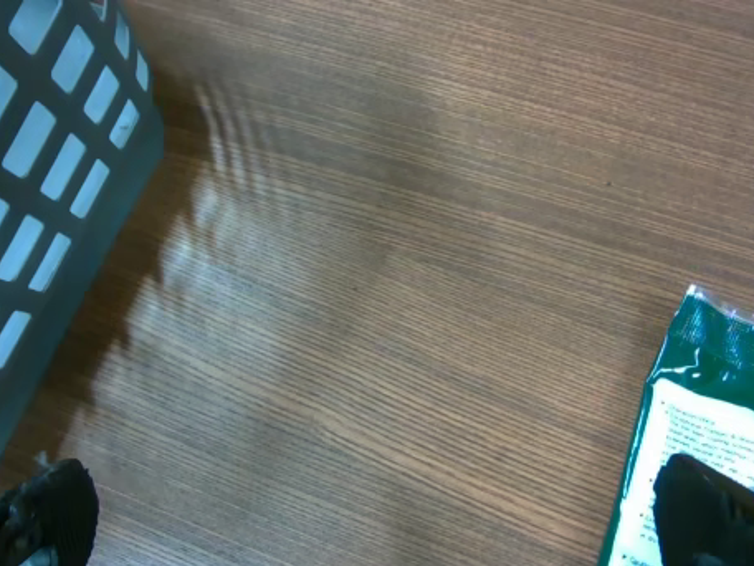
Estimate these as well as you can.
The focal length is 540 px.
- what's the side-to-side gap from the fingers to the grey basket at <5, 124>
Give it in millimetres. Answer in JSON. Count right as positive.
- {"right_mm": -126}
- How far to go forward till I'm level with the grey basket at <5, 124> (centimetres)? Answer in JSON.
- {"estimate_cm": 11.7}
